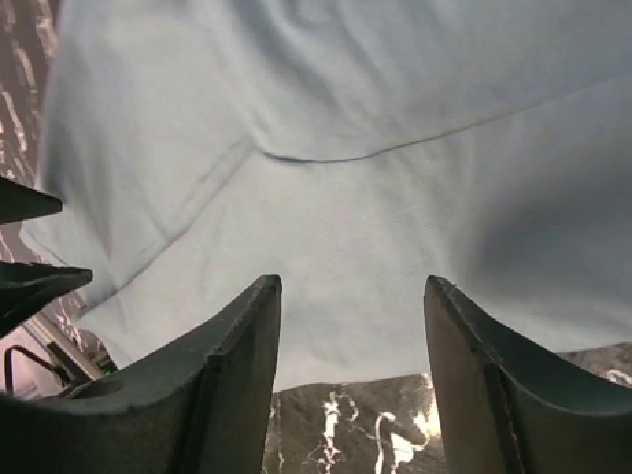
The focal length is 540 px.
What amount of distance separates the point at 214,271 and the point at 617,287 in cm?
22.6

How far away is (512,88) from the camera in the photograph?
14.3cm

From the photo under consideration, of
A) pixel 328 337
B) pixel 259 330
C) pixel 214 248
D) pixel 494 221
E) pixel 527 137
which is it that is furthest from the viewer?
pixel 214 248

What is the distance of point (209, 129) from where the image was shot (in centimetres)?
25.5

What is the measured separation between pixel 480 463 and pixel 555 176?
3.58 inches

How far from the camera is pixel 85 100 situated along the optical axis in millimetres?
338

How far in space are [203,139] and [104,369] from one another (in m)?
0.442

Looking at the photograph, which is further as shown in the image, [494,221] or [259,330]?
[494,221]

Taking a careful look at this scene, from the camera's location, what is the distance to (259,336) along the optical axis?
117 millimetres

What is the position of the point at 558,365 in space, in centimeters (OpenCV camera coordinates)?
(3.8, 2.0, 8.3)

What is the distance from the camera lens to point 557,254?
6.19 inches

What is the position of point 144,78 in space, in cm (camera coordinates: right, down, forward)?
(-8.7, -8.1, 27.6)

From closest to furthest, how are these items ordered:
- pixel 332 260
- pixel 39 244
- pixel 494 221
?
pixel 494 221
pixel 332 260
pixel 39 244

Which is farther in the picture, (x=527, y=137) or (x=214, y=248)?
(x=214, y=248)

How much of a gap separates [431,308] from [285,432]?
248 mm

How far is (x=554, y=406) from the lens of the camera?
58 mm

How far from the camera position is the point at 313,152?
210mm

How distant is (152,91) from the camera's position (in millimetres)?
276

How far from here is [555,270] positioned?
0.160 m

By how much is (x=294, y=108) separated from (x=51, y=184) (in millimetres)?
322

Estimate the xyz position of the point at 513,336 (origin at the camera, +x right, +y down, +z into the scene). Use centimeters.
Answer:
(3.6, 1.8, 9.7)

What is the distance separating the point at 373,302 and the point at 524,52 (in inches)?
4.81

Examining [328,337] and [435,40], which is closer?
[435,40]
